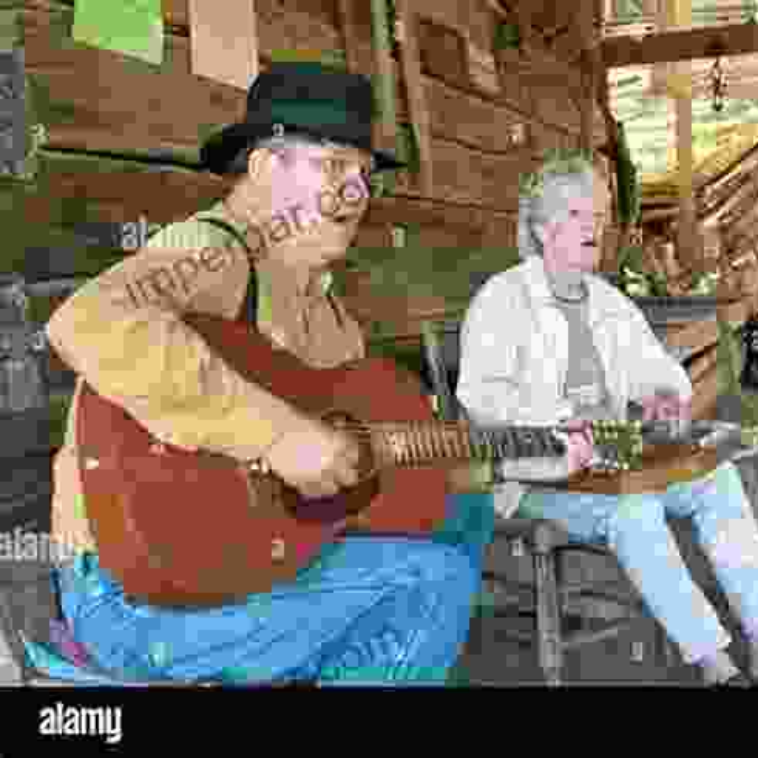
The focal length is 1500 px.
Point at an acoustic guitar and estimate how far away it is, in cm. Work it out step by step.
Location: (266, 517)
Edge pixels: (85, 504), (701, 448)
Apparent span = √((701 − 85)² + (504 − 448)²) = 619 px
Real span ≈ 89.3 cm
Depth = focal length × real span / apparent span = 1500 × 89.3 / 619 = 216.4 cm
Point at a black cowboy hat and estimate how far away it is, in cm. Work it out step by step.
Location: (301, 113)
Edge pixels: (206, 141), (372, 102)
Apparent span = √((372 − 206)² + (141 − 102)²) = 171 px
Real span ≈ 25.9 cm
Depth = focal length × real span / apparent span = 1500 × 25.9 / 171 = 227.2 cm
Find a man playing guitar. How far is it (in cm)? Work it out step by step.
Location: (247, 420)
Edge pixels: (252, 87), (266, 680)
Apparent span = √((266 − 252)² + (680 − 87)²) = 593 px
Real span ≈ 87.8 cm
Depth = focal length × real span / apparent span = 1500 × 87.8 / 593 = 222.1 cm
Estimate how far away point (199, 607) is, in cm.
214.6
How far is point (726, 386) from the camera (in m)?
2.889
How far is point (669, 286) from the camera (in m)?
3.043
